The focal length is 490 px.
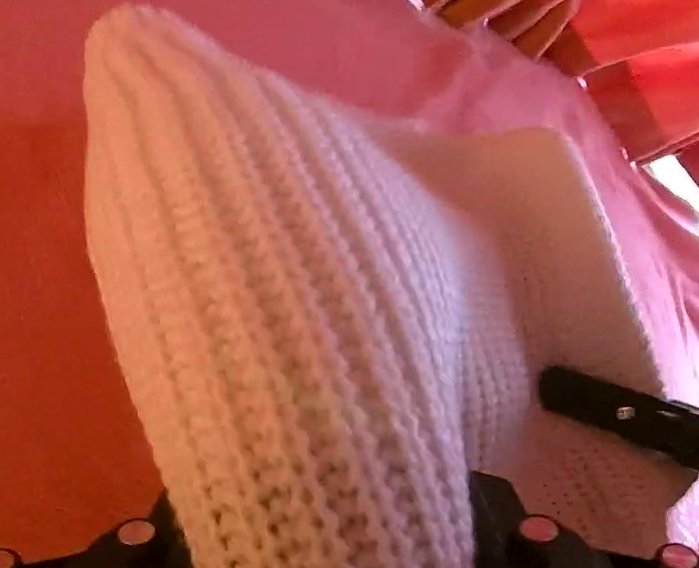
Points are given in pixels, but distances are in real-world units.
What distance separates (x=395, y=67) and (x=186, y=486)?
0.325 m

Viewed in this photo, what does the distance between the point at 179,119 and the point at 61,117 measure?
10.6 cm

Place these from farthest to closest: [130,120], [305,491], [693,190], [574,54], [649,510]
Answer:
1. [693,190]
2. [574,54]
3. [649,510]
4. [130,120]
5. [305,491]

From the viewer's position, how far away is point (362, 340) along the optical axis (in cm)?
8.3

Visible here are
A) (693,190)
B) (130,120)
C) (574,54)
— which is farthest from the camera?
(693,190)

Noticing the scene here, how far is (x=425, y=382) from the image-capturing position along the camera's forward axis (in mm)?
86

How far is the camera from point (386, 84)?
31.2 centimetres

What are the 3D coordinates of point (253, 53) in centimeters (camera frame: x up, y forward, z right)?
(12.9, 24.7, -5.2)

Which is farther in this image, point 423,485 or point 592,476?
point 592,476

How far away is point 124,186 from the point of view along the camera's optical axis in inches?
3.73

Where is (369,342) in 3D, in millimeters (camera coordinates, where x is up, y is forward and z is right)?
(-10, 83, 3)

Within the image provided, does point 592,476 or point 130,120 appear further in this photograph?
point 592,476

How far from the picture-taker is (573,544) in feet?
0.229

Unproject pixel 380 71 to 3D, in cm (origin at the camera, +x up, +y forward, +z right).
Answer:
(14.7, 31.6, 2.2)

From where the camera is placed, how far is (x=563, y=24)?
469 mm

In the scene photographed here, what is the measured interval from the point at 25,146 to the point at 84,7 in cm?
9.7

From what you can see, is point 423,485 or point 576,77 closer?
point 423,485

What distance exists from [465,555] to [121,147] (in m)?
0.108

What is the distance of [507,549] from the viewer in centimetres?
7.5

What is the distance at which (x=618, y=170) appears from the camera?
59.5 centimetres

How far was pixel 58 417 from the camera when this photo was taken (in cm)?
12.4

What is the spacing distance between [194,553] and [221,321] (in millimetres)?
40

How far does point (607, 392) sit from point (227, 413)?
133mm
